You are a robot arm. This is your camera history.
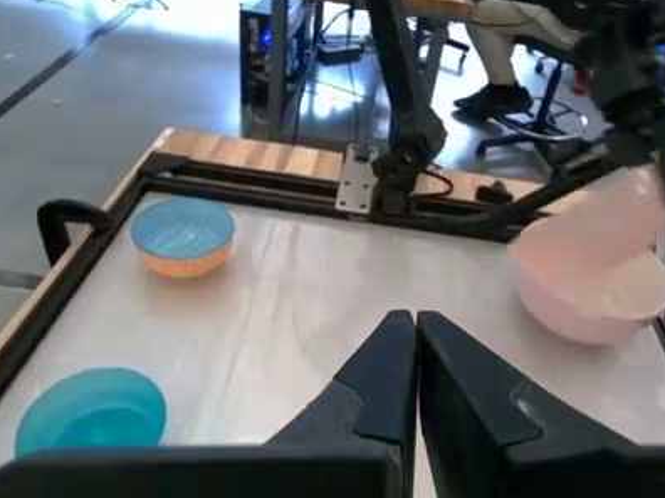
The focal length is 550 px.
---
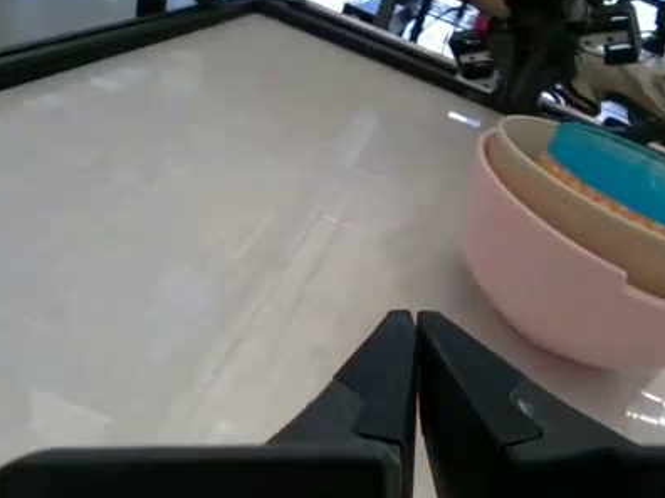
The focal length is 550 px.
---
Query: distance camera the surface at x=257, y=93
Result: 53 cm from the camera.
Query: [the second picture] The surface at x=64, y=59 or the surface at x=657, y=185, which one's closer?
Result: Going with the surface at x=657, y=185.
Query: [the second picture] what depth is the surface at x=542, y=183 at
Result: It's 27 cm away.
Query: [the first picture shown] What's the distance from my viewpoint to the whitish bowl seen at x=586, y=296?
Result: The camera is 64 cm from the whitish bowl seen at x=586, y=296.
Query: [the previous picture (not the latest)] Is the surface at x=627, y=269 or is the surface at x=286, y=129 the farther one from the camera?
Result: The surface at x=286, y=129 is farther.
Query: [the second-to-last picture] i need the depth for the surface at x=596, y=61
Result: The depth is 54 cm.
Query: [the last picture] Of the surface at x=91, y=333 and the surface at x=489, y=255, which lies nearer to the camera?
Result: The surface at x=91, y=333 is nearer the lens.
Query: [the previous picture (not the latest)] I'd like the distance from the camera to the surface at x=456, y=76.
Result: Its depth is about 332 cm.
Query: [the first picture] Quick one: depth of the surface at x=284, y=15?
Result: 215 cm, roughly.
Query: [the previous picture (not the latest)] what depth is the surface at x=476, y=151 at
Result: It's 270 cm away.
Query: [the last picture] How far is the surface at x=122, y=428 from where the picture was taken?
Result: 21 cm from the camera.
